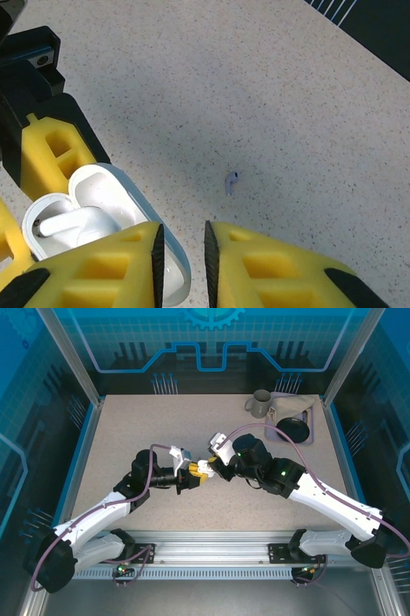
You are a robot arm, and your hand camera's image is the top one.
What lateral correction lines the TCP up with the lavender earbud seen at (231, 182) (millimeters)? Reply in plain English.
The sideways correction needed to align the end effector with the lavender earbud seen at (231, 182) is 66mm to the right.
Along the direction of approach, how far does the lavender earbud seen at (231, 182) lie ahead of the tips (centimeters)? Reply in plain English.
Looking down the gripper's axis, the fingertips are behind the lavender earbud seen at (231, 182) by 26.1cm.
